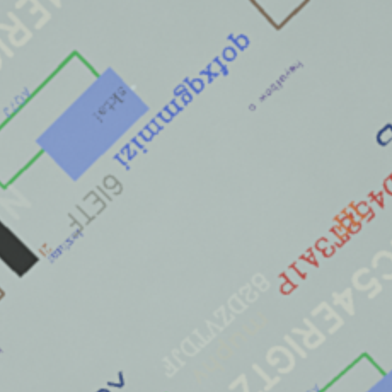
[request] Is pixel (389, 1) more distant from the camera than 470 millimetres? Yes or no?
[reply] no
[request] Give me the range from the camera to pixel (216, 220). Report lengths in millimeters. Reply in plain English.
[reply] Depth: 272 millimetres.
[request] Can you tell how far pixel (274, 114) is from the camera? Report lengths in millimeters. Reply in plain English.
[reply] Roughly 267 millimetres.
[request] What depth does the camera see pixel (263, 149) at? Report lengths in millimeters. Reply in plain English.
[reply] 269 millimetres from the camera.
[request] What distance is there between pixel (216, 220) and pixel (274, 114)? Report lengths in millimeters. Reply in plain English.
[reply] 37 millimetres or so.
